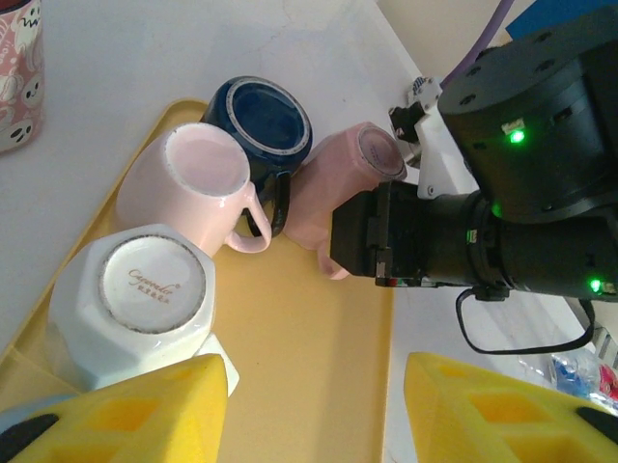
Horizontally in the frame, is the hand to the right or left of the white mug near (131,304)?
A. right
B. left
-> A
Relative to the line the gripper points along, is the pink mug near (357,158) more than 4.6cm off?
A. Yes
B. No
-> B
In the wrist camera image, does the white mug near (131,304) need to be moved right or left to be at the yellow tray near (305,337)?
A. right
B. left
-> A
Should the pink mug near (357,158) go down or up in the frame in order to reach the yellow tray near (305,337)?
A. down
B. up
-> A
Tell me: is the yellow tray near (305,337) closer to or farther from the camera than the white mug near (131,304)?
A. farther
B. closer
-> A
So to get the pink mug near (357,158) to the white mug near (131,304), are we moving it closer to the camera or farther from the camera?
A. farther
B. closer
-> B
